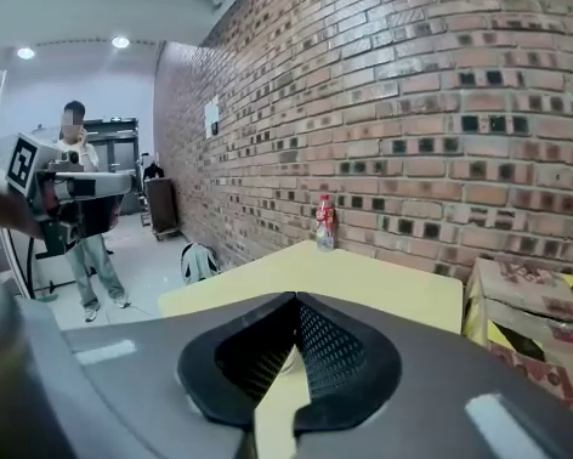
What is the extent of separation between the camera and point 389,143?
0.447 m

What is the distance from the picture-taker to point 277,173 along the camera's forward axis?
829 mm

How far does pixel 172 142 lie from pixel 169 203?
0.978 m

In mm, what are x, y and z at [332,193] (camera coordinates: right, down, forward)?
(165, -129, 641)

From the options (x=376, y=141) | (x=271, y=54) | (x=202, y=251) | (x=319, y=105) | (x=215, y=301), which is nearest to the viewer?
(x=215, y=301)

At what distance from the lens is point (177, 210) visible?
9.276ft

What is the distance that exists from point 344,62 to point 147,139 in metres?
6.156

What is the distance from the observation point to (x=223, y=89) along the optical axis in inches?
40.74

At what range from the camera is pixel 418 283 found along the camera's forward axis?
1.367 feet

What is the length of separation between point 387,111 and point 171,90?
3.398 metres

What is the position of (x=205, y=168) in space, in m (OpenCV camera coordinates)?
(-0.718, -0.525, 1.495)

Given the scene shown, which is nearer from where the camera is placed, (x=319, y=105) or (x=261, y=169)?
(x=319, y=105)

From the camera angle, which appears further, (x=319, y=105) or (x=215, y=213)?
(x=215, y=213)

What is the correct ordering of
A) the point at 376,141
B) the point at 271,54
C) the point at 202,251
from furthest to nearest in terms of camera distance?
the point at 202,251 > the point at 271,54 > the point at 376,141

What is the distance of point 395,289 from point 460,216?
0.851ft

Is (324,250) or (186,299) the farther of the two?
(324,250)

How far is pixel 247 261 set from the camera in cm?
128.7

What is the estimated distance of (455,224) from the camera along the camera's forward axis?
37.2cm

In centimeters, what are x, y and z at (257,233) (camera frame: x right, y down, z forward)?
(-16.9, 2.6, 108.5)

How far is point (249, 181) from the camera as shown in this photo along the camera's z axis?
102.0cm

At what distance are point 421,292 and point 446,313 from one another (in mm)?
88

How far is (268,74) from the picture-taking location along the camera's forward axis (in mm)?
708

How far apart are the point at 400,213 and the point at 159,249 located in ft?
9.813
